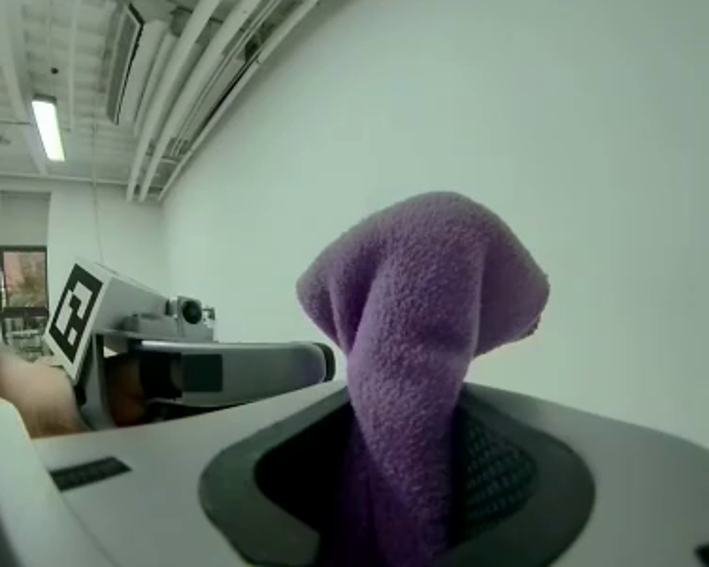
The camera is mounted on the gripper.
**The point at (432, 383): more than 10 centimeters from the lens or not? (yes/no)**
No.

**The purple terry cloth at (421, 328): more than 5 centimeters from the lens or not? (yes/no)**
Yes.

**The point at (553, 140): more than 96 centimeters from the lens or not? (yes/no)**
No.

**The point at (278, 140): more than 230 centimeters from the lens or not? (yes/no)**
No.

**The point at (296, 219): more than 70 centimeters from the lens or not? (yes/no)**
Yes.

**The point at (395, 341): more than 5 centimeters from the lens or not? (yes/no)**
Yes.

